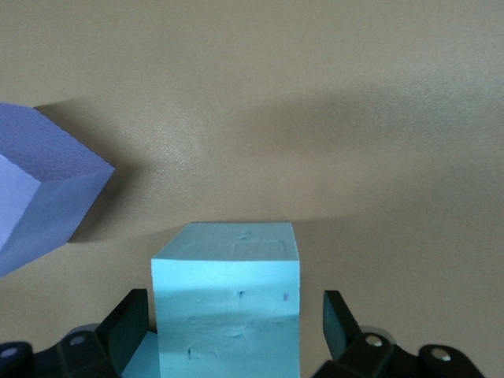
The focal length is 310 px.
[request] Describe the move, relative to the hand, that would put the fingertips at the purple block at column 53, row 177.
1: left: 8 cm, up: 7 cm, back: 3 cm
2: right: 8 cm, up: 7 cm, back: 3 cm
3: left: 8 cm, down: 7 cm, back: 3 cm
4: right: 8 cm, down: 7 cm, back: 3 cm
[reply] 1
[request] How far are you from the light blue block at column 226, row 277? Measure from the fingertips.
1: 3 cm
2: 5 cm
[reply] 2
